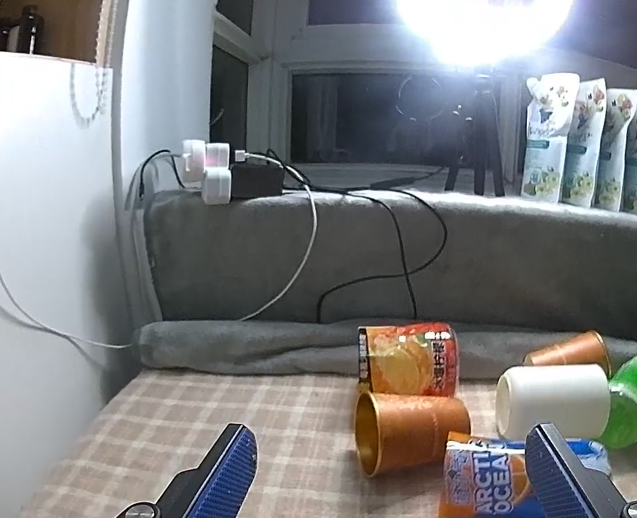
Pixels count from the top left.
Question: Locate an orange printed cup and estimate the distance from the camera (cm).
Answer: (410, 359), 37.2 cm

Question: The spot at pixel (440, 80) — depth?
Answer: The spot at pixel (440, 80) sits about 115.5 cm away.

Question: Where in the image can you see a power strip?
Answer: (227, 176)

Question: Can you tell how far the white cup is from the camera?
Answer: 29.9 cm, roughly.

